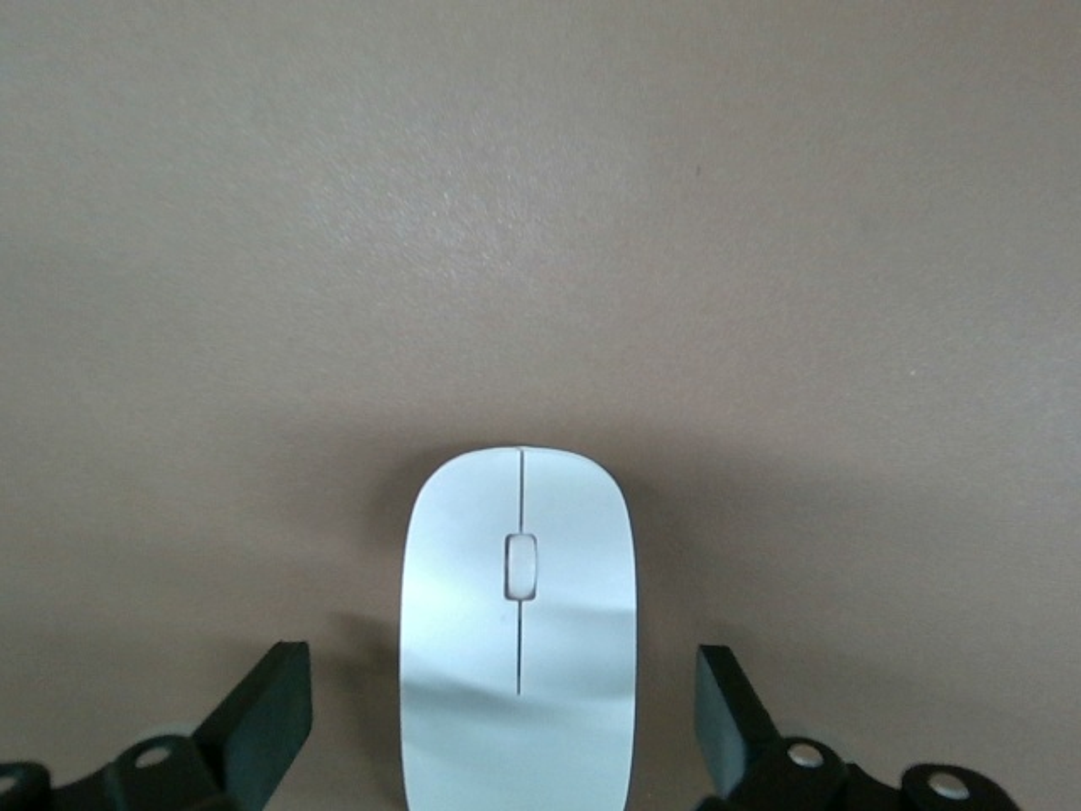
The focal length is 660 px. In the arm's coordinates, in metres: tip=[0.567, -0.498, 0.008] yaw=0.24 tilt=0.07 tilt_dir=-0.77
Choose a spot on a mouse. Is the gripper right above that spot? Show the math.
Mouse: at (519, 604)
Spot straight below the gripper: (504, 660)
Offset right in the picture ≈ 0.004 m
Offset up in the picture ≈ 0.015 m
Picture right, in the arm's axes = (cos(yaw), sin(yaw)) = (cos(0.24), sin(0.24)) = (0.971, 0.238)
Picture up, in the arm's axes = (-sin(yaw), cos(yaw)) = (-0.238, 0.971)
Move = offset right · picture right + offset up · picture up = 0.004 · (0.971, 0.238) + 0.015 · (-0.238, 0.971) = (0.000, 0.016) m
Target = tip + move = (0.567, -0.498) + (0.000, 0.016) = (0.567, -0.482) m
Length of the move = √(0.000² + 0.016²) = 0.016 m
Lined up (within 0.02 m)? 0.016 < 0.02, so yes
